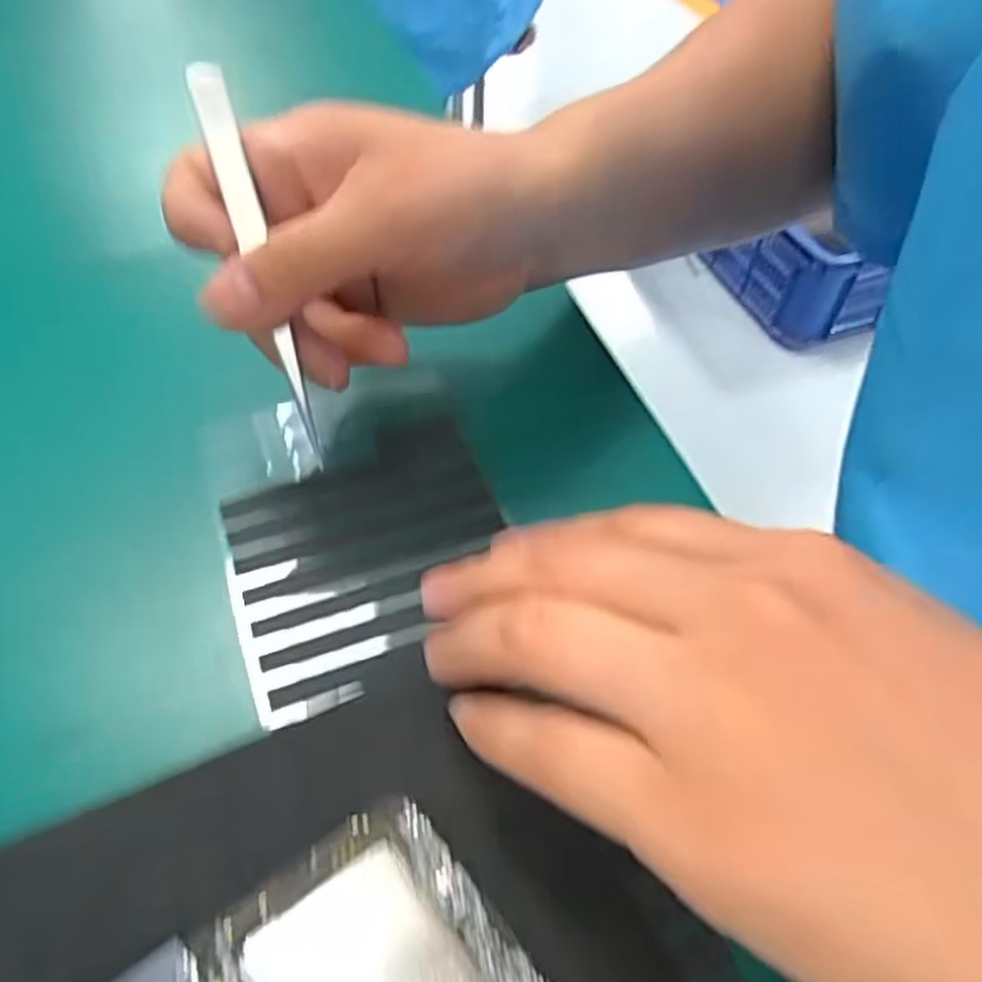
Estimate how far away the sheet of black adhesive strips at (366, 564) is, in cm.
26.9
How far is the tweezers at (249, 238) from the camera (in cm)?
23.9
